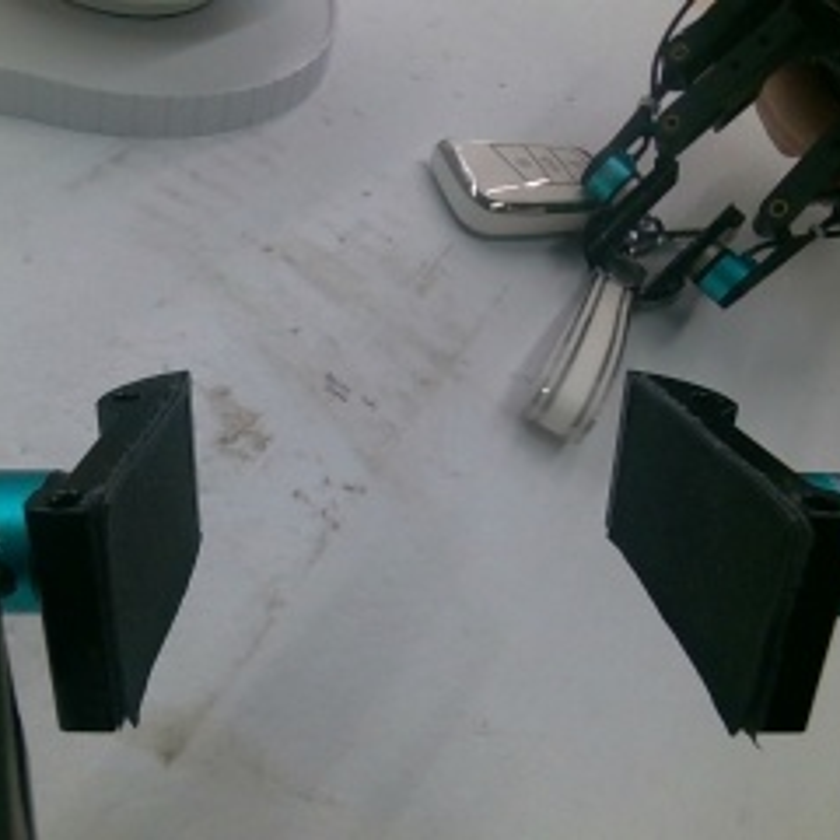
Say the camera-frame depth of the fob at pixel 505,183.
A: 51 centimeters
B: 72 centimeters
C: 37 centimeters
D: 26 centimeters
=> D
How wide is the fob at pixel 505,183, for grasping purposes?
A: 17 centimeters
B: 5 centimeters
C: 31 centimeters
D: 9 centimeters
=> B
